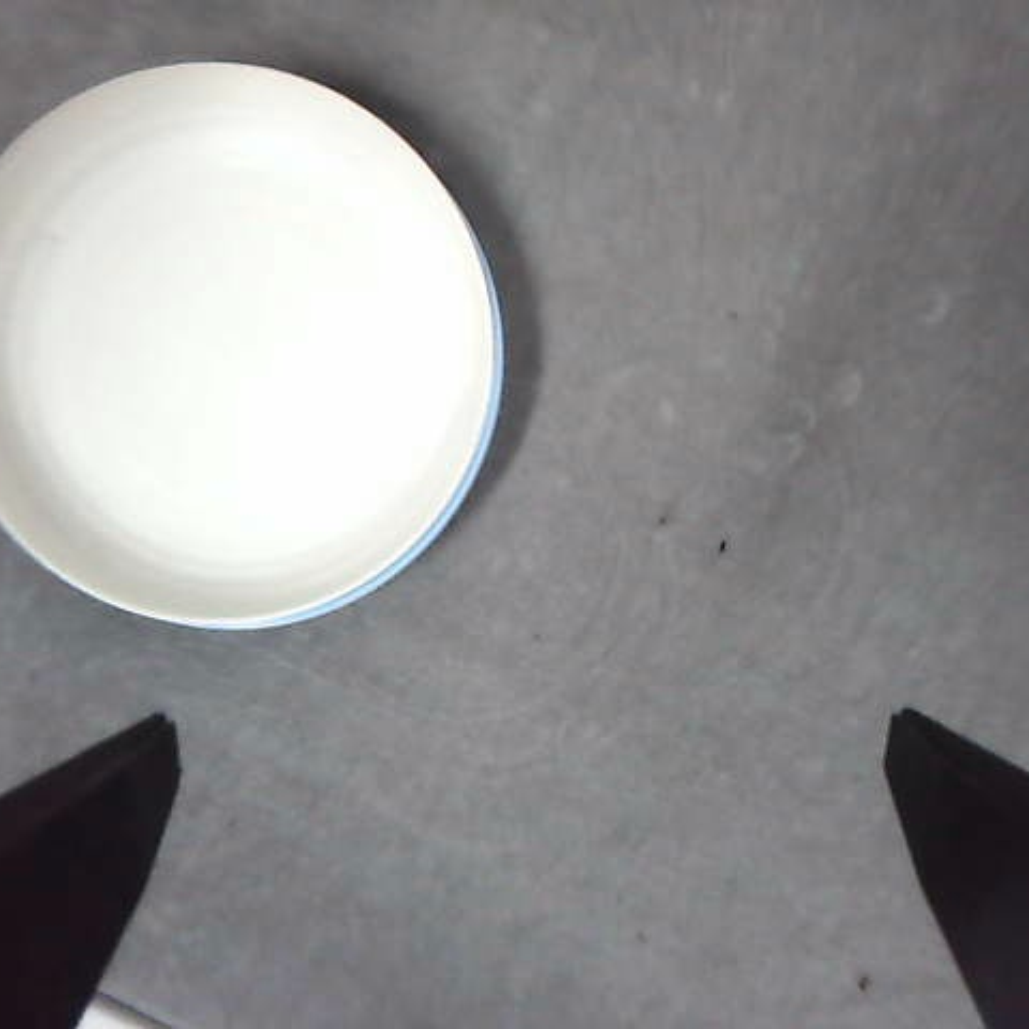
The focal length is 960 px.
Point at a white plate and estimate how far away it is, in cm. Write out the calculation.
Location: (209, 337)
Opposite edges: (12, 143), (422, 552)
Apparent span = sqrt((422 - 12)^2 + (552 - 143)^2) = 579 px
True span: about 21.5 cm
Depth = focal length * true span / apparent span = 960 * 21.5 / 579 = 35.6 cm
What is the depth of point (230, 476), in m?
0.37
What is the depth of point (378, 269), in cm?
36.2
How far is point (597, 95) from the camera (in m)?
0.38
